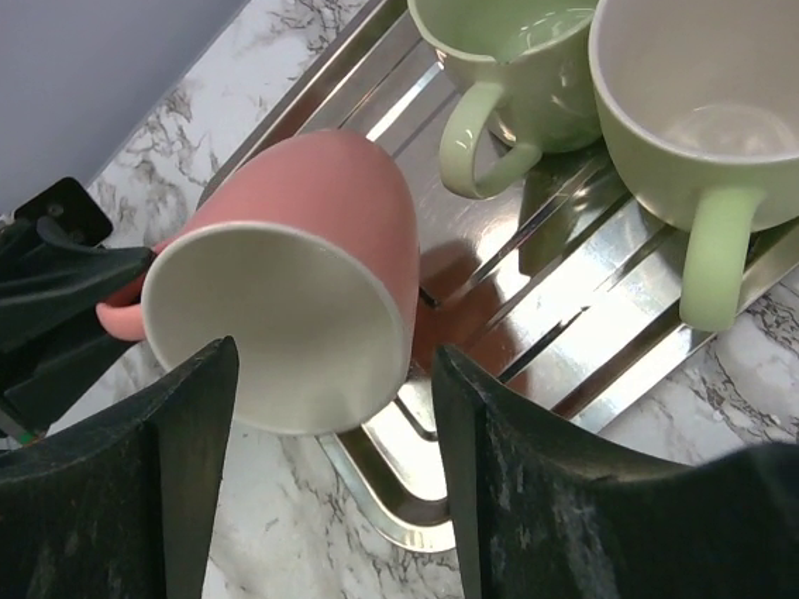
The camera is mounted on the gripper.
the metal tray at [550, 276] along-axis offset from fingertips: 8.1 cm.
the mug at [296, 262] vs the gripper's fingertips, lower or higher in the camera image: Higher.
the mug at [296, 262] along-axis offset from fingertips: 4.2 cm.
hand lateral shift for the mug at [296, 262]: Left 1.2 cm.
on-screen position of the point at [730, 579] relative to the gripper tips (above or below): Below.
